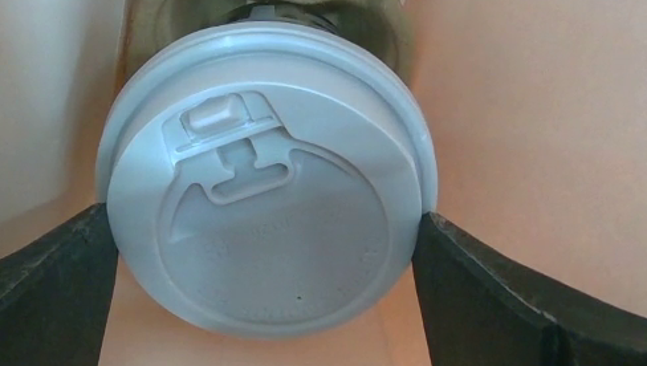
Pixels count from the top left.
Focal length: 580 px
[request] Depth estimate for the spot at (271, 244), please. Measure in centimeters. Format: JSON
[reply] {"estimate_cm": 14.0}
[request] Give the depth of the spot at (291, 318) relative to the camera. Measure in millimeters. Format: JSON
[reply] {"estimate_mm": 151}
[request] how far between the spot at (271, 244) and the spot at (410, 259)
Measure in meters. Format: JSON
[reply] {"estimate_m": 0.034}
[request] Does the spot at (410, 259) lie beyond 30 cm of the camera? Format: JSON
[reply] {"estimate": false}
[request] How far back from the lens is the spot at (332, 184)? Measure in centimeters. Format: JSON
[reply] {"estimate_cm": 13.4}
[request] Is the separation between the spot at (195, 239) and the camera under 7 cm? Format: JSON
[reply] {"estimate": false}
